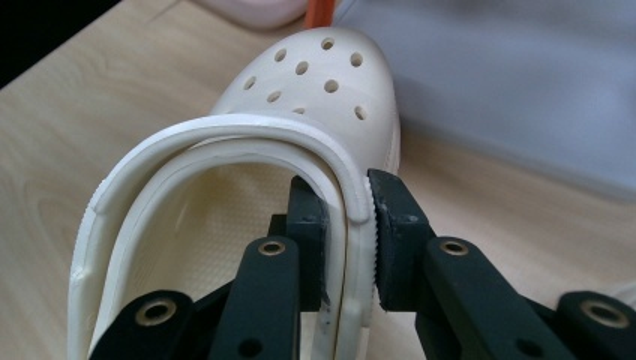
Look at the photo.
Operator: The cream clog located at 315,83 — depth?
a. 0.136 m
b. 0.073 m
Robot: a. 0.136 m
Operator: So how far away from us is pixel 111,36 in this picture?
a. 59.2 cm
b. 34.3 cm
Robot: b. 34.3 cm
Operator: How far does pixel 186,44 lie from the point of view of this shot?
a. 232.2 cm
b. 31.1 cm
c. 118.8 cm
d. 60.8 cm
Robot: b. 31.1 cm
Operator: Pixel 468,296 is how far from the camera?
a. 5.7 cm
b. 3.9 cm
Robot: a. 5.7 cm
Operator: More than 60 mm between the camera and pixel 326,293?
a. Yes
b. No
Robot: a. Yes
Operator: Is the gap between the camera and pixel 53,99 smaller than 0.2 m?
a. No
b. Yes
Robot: a. No
